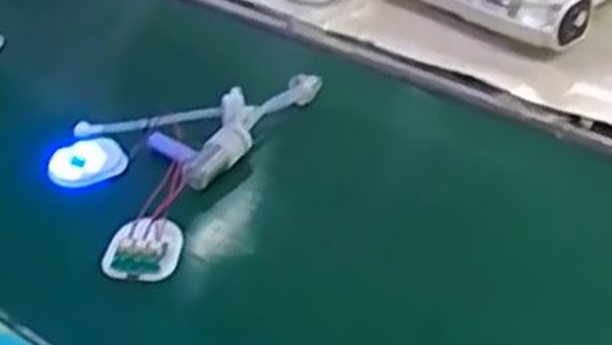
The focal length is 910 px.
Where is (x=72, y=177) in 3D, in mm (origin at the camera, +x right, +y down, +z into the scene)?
(-182, 3, 706)

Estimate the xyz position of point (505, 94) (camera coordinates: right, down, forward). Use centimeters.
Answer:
(17.0, -6.7, 78.2)

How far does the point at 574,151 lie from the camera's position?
2.396 ft

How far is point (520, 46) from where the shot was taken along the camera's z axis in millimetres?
868

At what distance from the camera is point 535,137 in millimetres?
739

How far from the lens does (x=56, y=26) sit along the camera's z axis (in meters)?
1.336

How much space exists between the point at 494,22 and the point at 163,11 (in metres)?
0.641

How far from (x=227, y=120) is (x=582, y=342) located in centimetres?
32.8

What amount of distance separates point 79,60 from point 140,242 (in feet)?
2.698

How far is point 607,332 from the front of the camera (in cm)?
72.1

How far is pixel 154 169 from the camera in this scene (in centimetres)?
71.9

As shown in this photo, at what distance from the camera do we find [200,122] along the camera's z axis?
2.357 ft

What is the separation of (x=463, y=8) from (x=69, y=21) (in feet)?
2.243

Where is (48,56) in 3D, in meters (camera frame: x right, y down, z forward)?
(-0.395, -0.178, 1.374)

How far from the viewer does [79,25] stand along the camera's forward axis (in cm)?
133.6

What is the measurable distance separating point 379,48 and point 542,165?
0.655ft

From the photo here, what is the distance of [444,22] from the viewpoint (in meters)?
0.910
